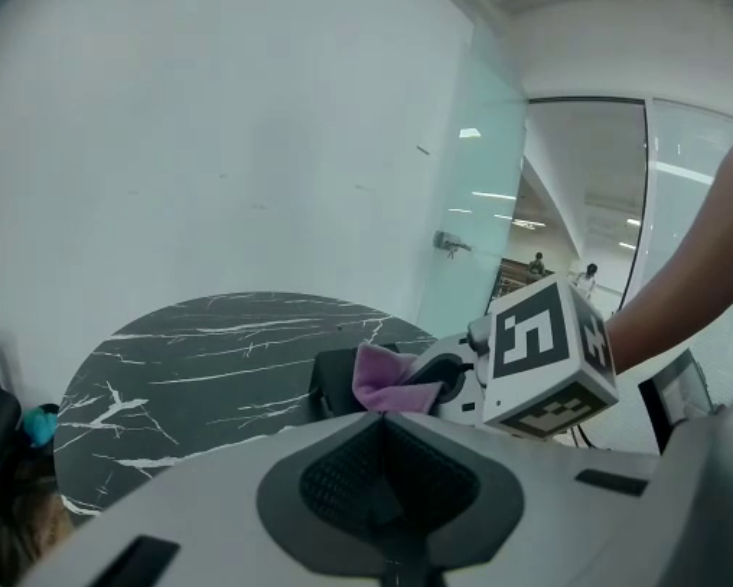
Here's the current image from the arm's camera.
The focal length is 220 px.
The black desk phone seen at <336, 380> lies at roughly 23.0 centimeters from the camera.
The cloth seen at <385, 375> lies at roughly 22.5 centimeters from the camera.
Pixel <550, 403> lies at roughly 8.1 centimeters from the camera.
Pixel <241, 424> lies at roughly 22.9 centimeters from the camera.
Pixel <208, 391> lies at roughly 26.4 centimeters from the camera.
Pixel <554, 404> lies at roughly 8.1 centimeters from the camera.
